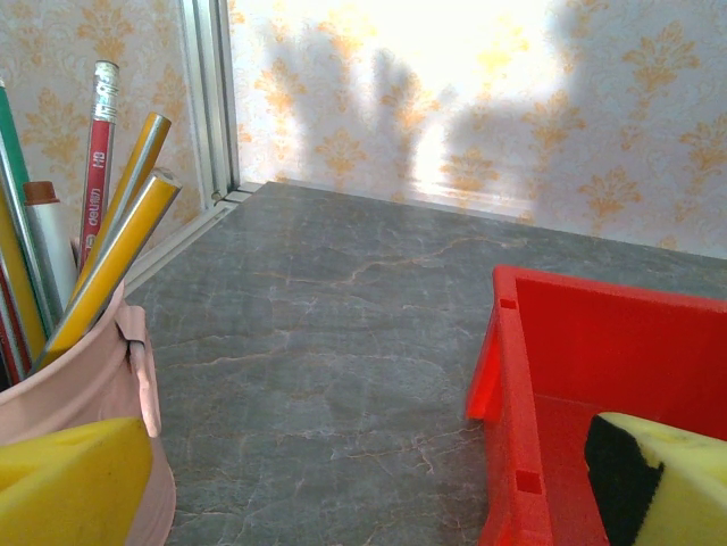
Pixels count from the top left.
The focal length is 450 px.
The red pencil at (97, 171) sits 14.7 cm from the camera.
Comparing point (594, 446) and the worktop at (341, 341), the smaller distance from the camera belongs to point (594, 446).
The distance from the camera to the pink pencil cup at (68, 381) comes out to 11.7 cm.
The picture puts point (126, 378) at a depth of 14.1 cm.
